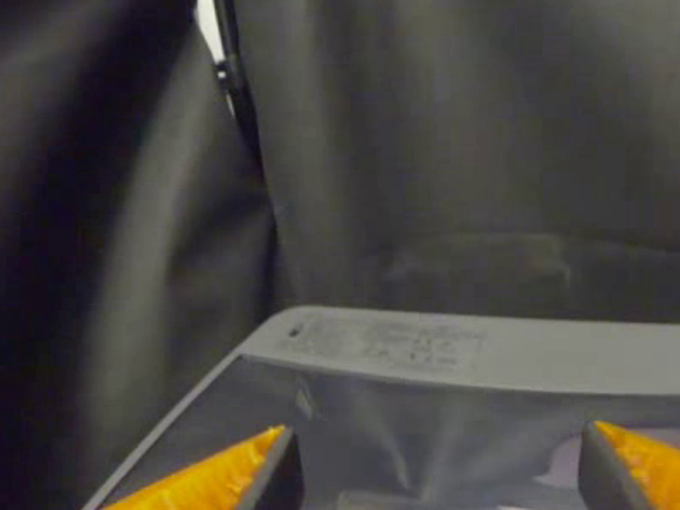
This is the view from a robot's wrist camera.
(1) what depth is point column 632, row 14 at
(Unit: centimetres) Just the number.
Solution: 20
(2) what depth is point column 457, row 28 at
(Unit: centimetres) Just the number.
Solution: 23
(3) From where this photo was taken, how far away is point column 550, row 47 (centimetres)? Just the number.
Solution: 22
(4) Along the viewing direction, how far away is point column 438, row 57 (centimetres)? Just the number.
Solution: 25
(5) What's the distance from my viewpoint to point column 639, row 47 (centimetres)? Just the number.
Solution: 21
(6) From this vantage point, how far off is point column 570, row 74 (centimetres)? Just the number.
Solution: 22
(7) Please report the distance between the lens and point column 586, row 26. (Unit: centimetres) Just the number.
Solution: 21
